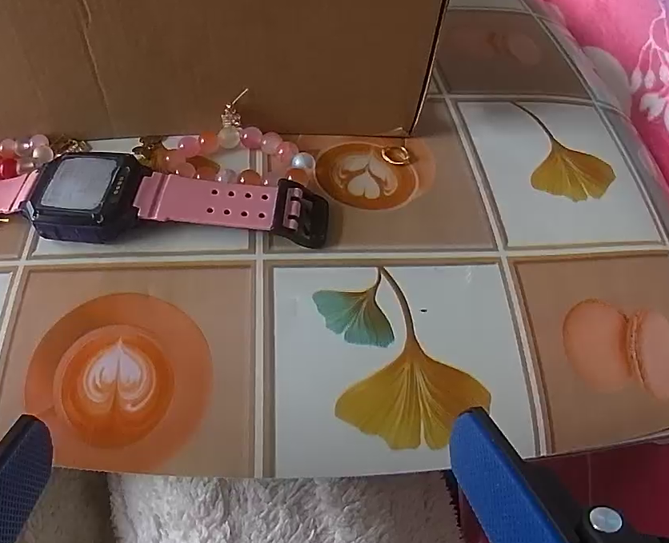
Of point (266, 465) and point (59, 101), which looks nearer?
point (266, 465)

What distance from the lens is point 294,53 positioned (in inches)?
7.22

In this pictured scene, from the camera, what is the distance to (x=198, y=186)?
18.8 cm

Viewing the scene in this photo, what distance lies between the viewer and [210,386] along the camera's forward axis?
0.510 feet

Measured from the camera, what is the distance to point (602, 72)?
328 millimetres

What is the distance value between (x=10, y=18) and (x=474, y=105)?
0.225m

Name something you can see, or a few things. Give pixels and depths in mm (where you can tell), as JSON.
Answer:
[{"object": "small gold ring", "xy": [392, 153]}, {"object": "pink-strapped digital watch", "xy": [91, 198], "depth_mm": 175}, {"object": "open cardboard box", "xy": [156, 25], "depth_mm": 164}, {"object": "peach bead bracelet", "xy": [246, 138]}]

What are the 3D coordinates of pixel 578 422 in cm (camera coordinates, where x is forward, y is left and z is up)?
(16.0, -9.2, -5.4)

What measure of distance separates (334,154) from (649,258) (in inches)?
6.21

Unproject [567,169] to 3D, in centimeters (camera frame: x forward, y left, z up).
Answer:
(22.4, -11.9, 5.1)

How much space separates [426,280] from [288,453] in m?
0.083

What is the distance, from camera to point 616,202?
0.214m

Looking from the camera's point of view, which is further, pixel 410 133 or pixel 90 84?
pixel 410 133

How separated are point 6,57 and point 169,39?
74mm

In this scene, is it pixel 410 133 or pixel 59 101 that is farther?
pixel 410 133

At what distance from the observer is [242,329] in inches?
6.61

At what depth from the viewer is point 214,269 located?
180mm

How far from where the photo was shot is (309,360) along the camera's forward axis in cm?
16.4
